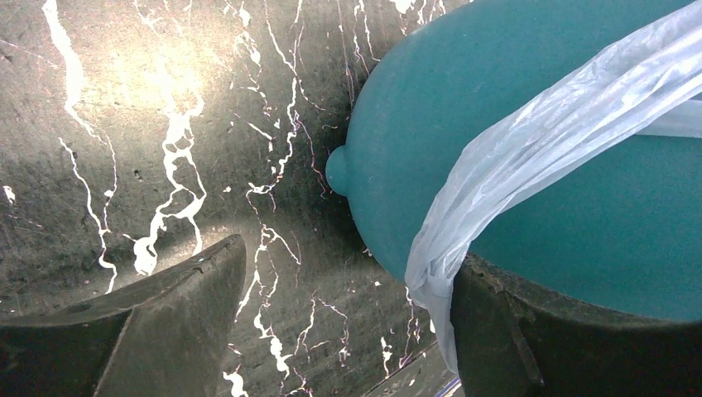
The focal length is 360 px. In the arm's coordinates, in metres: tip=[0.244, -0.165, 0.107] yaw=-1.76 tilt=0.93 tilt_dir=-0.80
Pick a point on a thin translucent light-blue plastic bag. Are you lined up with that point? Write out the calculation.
Thin translucent light-blue plastic bag: at (625, 94)
Where the gripper would land if lowered vertically: (338, 244)
Gap right in the picture ≈ 0.031 m
Gap up in the picture ≈ 0.055 m
Picture right, in the arm's axes = (cos(yaw), sin(yaw)) = (cos(-1.76), sin(-1.76)) = (-0.188, -0.982)
Picture up, in the arm's axes = (-sin(yaw), cos(yaw)) = (0.982, -0.188)
Move = gap right × picture right + gap up × picture up = 0.031 × (-0.188, -0.982) + 0.055 × (0.982, -0.188) = (0.048, -0.041) m
Goal = tip + move = (0.244, -0.165) + (0.048, -0.041) = (0.292, -0.206) m
Length of the move = √(0.048² + (-0.041)²) = 0.063 m
Lined up (within 0.02 m)? 0.063 ≥ 0.02, so no
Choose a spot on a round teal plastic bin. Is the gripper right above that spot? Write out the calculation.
Round teal plastic bin: at (600, 239)
Where the gripper would land if lowered vertically: (338, 244)
Gap right in the picture ≈ 0.039 m
Gap up in the picture ≈ 0.013 m
Picture right, in the arm's axes = (cos(yaw), sin(yaw)) = (cos(-1.76), sin(-1.76)) = (-0.188, -0.982)
Picture up, in the arm's axes = (-sin(yaw), cos(yaw)) = (0.982, -0.188)
Move = gap right × picture right + gap up × picture up = 0.039 × (-0.188, -0.982) + 0.013 × (0.982, -0.188) = (0.005, -0.041) m
Goal = tip + move = (0.244, -0.165) + (0.005, -0.041) = (0.249, -0.206) m
Length of the move = √(0.005² + (-0.041)²) = 0.041 m
Lined up (within 0.02 m)? 0.041 ≥ 0.02, so no
